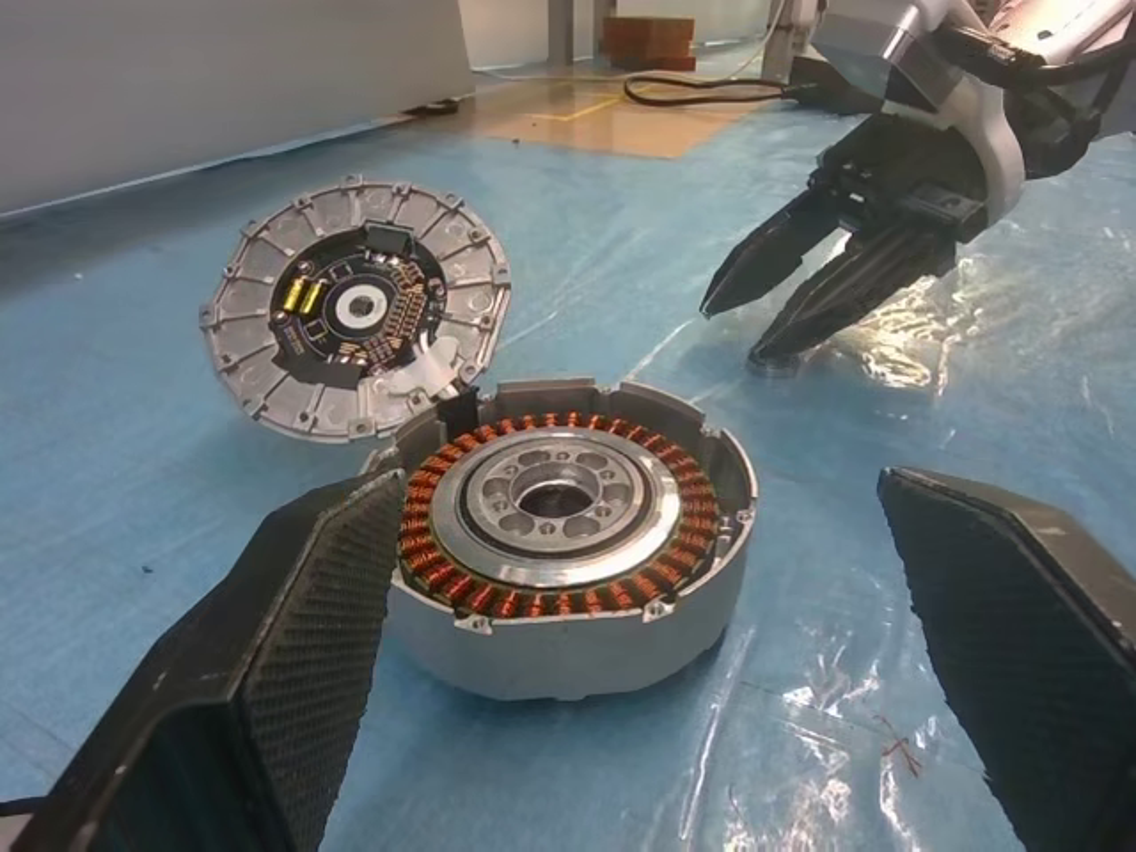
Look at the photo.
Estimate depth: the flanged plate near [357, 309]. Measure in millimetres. I'd estimate 214 millimetres.
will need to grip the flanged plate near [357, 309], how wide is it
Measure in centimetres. Around 9.1 centimetres, I'd say.
